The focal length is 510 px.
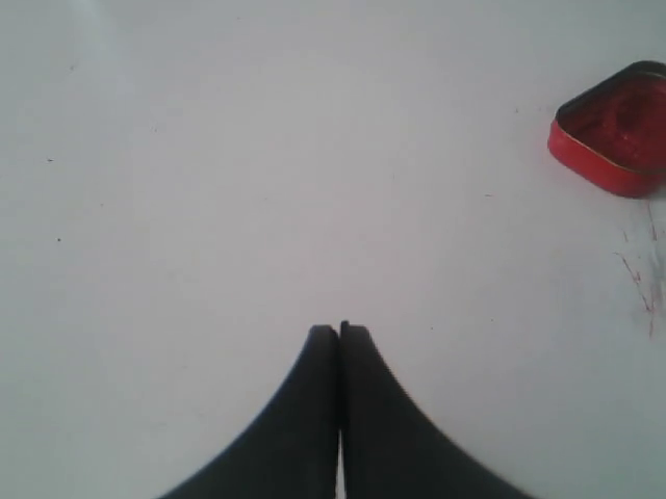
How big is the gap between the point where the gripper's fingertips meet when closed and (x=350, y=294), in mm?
162

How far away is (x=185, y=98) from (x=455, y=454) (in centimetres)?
38.6

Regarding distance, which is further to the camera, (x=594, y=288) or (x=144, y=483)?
(x=594, y=288)

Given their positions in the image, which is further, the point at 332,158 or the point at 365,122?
the point at 365,122

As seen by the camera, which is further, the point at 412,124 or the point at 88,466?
the point at 412,124

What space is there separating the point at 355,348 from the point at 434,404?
0.511 feet

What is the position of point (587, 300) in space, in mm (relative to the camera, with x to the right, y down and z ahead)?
(138, 40, 278)

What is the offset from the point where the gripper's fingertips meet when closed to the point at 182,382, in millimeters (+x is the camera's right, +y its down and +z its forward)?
(-73, 43, 128)

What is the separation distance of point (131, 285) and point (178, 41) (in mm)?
272

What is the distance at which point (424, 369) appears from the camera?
0.252 metres

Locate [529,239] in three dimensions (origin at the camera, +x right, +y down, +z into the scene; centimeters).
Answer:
(11.8, 0.8, 30.7)

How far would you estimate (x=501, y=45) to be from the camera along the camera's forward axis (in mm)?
458

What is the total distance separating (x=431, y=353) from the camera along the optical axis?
257 mm

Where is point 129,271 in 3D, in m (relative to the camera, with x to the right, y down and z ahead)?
(-0.114, 0.026, 0.292)

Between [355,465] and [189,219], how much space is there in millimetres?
267

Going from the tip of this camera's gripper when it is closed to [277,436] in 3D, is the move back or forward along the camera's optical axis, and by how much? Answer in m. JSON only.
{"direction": "back", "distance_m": 0.047}

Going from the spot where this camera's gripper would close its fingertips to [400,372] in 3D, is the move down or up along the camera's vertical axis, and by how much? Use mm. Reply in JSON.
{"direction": "down", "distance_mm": 39}

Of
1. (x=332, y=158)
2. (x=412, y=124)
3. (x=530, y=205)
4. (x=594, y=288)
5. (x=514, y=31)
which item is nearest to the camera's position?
(x=594, y=288)

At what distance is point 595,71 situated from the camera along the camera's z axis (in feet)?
1.389

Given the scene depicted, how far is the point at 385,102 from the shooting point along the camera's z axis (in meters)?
0.402

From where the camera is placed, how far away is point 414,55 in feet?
1.472

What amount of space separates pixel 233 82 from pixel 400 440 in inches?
15.38

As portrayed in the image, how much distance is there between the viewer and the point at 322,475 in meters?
0.063

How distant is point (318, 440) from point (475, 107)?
1.187 feet

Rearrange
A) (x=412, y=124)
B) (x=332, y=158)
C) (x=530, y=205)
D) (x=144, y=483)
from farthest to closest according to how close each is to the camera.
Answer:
(x=412, y=124) → (x=332, y=158) → (x=530, y=205) → (x=144, y=483)

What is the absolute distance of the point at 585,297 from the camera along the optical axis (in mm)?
280

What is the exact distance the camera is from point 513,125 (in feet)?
1.243
